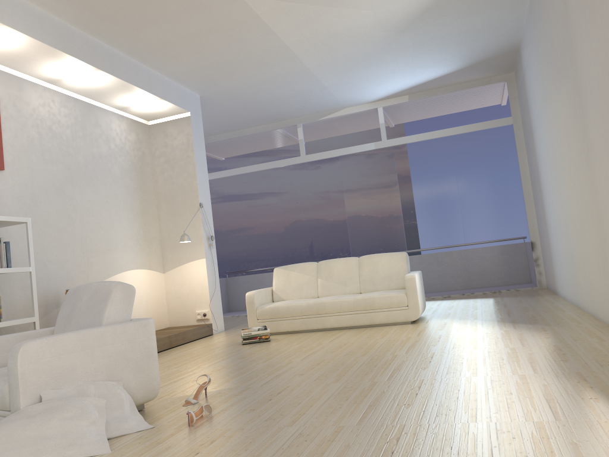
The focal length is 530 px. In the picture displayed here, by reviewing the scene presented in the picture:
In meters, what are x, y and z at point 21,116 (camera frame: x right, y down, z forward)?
(-3.02, -1.20, 5.63)

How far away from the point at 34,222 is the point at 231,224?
8727 mm

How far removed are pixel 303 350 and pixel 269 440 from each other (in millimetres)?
2584

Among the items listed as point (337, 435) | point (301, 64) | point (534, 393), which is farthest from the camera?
point (301, 64)

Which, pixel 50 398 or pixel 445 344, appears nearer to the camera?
pixel 50 398

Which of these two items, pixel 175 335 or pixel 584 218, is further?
pixel 175 335

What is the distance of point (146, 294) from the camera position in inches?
287

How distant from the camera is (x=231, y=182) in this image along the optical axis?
567 inches

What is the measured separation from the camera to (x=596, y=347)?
144 inches

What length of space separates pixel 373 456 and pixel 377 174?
7618 mm

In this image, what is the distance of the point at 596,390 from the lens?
2656 millimetres

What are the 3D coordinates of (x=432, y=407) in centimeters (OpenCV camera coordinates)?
(65, 92, 270)

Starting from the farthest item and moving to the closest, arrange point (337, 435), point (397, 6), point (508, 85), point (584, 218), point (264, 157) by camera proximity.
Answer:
point (264, 157) → point (508, 85) → point (397, 6) → point (584, 218) → point (337, 435)

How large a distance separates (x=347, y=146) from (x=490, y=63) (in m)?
8.31

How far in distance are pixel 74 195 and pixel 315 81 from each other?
3882 millimetres

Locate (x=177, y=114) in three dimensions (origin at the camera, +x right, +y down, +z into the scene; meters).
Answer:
(-1.86, -1.67, 7.75)

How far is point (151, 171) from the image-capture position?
7.80 meters

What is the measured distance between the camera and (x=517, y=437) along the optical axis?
84.5 inches

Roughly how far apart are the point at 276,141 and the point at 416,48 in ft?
14.7

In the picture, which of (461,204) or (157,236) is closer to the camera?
(157,236)

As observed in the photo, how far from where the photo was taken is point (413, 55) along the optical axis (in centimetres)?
745

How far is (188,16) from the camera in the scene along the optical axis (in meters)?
5.61

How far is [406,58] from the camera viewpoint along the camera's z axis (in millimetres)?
7555
